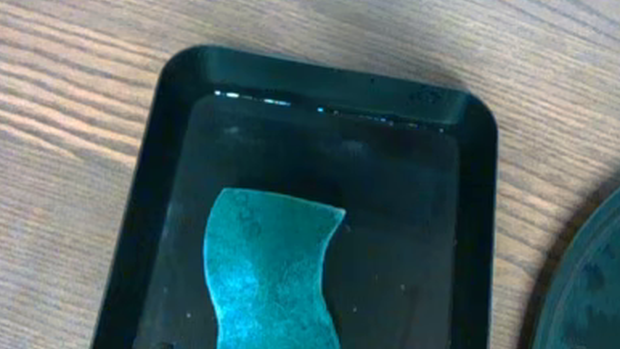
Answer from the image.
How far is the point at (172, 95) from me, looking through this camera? Around 12.4 inches
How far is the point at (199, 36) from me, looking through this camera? Around 13.5 inches
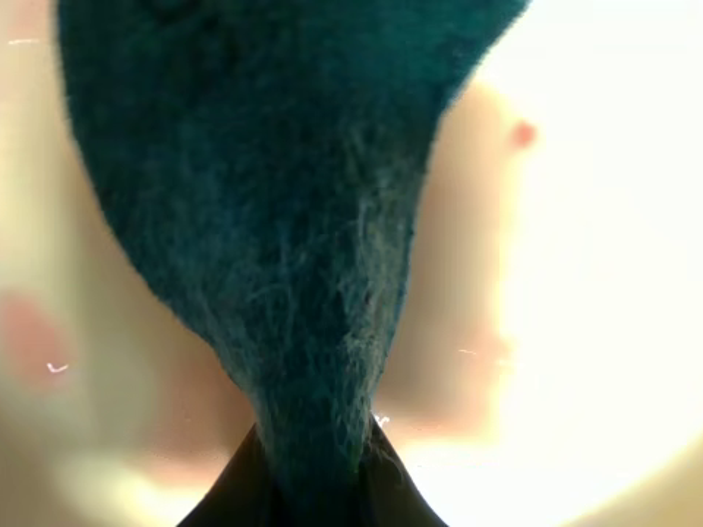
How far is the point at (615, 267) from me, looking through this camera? Around 4.3 inches
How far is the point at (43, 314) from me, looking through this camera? Around 4.0 inches
